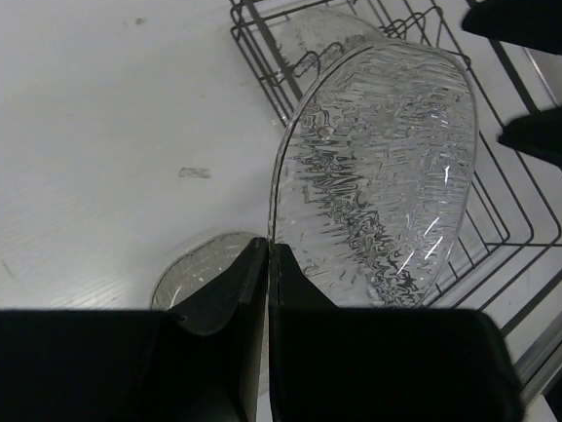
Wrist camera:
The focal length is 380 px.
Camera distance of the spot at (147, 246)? 34.8 cm
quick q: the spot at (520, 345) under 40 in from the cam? Yes
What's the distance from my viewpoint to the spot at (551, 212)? 53.4 cm
